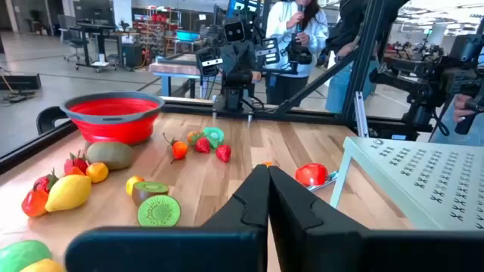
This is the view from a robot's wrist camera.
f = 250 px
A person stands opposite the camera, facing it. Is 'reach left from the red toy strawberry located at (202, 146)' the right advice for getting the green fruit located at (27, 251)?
No
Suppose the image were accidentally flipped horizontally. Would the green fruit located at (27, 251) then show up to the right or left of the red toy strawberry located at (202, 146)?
Right
